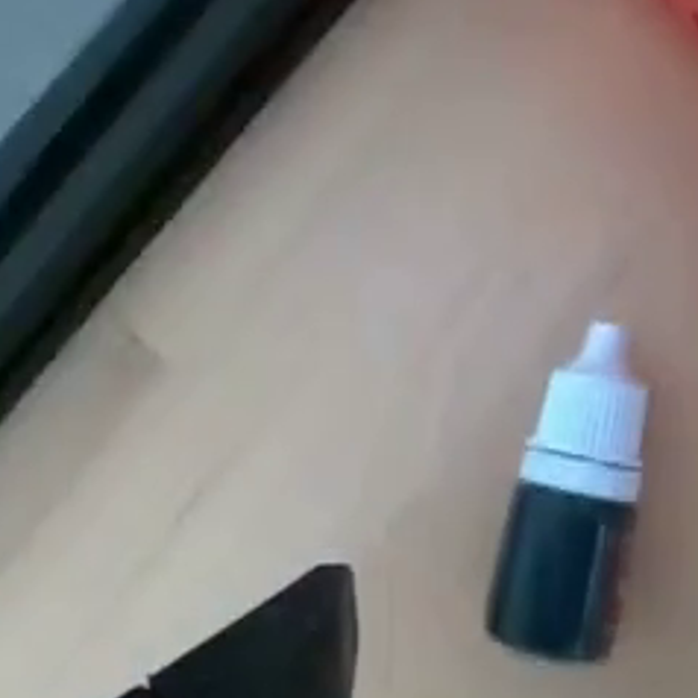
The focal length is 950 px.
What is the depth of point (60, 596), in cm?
16.2
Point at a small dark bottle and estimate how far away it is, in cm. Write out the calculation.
Pixel: (582, 464)
Edge pixels: (545, 655), (603, 322)
Size in the image = √((603 - 545)² + (655 - 322)²) = 338 px
Physical size ≈ 4.9 cm
Depth = focal length · physical size / size in the image = 950 · 4.9 / 338 = 13.8 cm
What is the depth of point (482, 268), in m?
0.149
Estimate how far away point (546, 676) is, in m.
0.145
